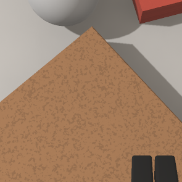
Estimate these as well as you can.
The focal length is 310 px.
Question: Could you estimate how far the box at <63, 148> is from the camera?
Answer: 21.4 cm

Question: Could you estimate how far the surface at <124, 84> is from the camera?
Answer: 21.9 cm

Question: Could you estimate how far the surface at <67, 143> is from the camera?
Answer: 21.4 cm

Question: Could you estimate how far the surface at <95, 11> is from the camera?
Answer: 26.5 cm

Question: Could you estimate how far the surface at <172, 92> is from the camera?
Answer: 24.8 cm

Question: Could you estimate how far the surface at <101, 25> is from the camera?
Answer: 26.2 cm

